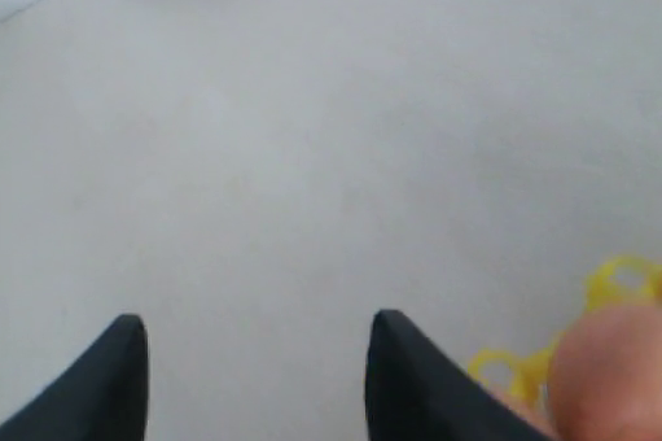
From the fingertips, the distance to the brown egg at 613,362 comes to 9cm.
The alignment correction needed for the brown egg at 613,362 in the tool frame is 9cm right and 2cm down.
